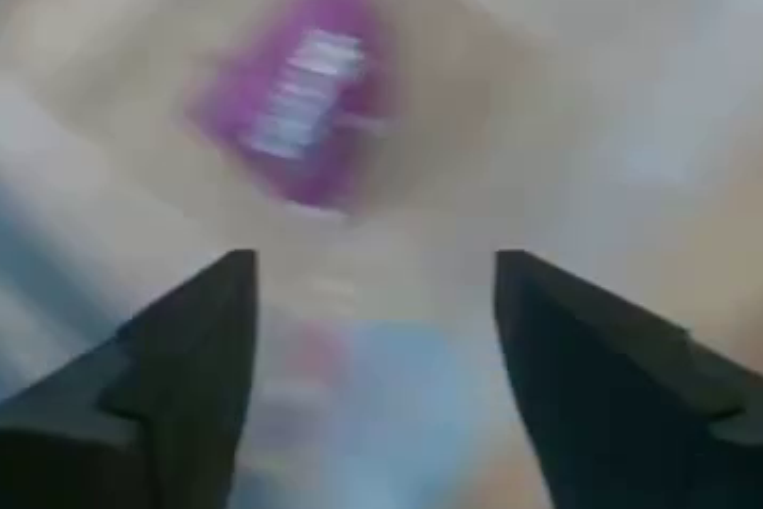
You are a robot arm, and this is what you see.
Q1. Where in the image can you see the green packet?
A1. I don't see any green packet in this image.

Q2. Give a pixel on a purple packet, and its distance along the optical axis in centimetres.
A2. (293, 94), 27 cm

